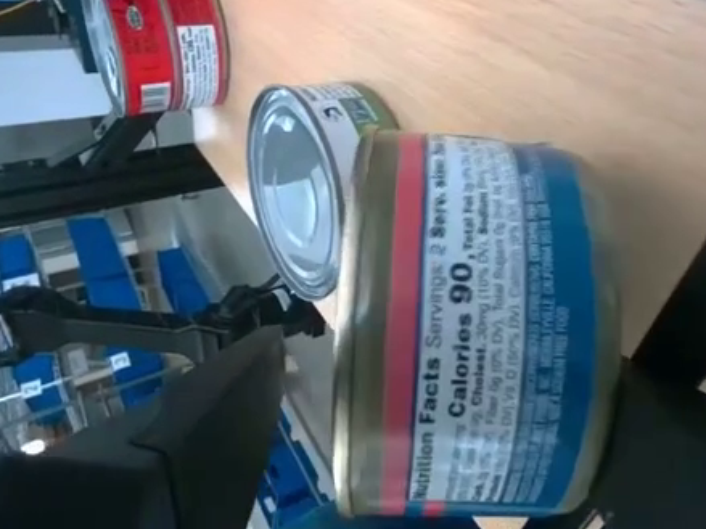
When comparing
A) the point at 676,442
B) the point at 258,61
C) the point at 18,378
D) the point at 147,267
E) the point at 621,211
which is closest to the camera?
the point at 676,442

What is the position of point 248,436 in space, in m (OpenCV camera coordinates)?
(-0.016, 0.027, 0.083)

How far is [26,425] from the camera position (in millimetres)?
3188

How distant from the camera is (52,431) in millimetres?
3237

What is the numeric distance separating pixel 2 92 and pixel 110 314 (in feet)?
15.32

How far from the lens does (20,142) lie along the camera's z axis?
178.07 inches

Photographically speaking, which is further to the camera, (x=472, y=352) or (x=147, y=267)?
(x=147, y=267)

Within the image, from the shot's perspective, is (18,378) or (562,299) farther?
(18,378)

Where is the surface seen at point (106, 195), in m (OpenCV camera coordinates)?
(-0.204, -0.057, 0.440)

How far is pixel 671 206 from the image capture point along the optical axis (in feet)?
0.35

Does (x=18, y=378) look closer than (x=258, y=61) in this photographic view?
No

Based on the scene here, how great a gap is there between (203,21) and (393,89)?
18.0 centimetres

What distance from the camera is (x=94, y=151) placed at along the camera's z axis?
425 millimetres

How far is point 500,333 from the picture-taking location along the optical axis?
78 millimetres

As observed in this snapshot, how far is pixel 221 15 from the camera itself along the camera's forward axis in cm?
31.2

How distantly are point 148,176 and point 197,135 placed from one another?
0.06 metres

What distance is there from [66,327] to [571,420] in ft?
2.11

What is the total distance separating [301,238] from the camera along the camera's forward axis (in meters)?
0.21

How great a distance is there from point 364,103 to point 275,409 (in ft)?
0.41

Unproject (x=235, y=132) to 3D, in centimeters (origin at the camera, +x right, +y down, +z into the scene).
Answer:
(-7.7, -8.7, 34.5)

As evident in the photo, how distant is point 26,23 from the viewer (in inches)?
148.37

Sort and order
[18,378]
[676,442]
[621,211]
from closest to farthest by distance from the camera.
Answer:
1. [676,442]
2. [621,211]
3. [18,378]

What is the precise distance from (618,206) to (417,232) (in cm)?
6.4
